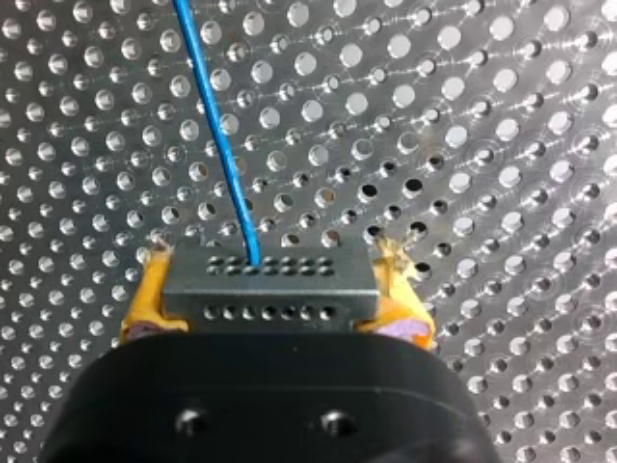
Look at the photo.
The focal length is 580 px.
At what distance from the camera does the point at (544, 272) appear?
[1] 53.5 centimeters
[2] 26.4 centimeters
[3] 13.1 centimeters
[4] 108.2 centimeters
-> [2]
What's the distance between the point at (27, 245) and the point at (367, 31)?
[1] 11.9 centimeters
[2] 6.5 centimeters
[3] 21.6 centimeters
-> [3]
The point at (527, 72) is how far from the point at (544, 272)?
[1] 1.1 centimeters
[2] 4.3 centimeters
[3] 8.7 centimeters
[4] 2.1 centimeters
-> [3]
please estimate depth for the point at (594, 419)
[1] 28.1 centimeters
[2] 16.3 centimeters
[3] 48.7 centimeters
[4] 9.4 centimeters
-> [1]
In terms of distance from the camera, by what margin does the point at (367, 31) exceed the point at (463, 444)?
[1] 17.3 centimeters
[2] 79.7 centimeters
[3] 37.1 centimeters
-> [1]
Estimate the camera's range to the point at (307, 128).
[1] 26.3 centimeters
[2] 2.8 centimeters
[3] 12.5 centimeters
[4] 5.9 centimeters
-> [1]
What's the camera's distance to the point at (527, 72)?
[1] 24.0 centimeters
[2] 103.4 centimeters
[3] 49.8 centimeters
[4] 214.6 centimeters
-> [1]
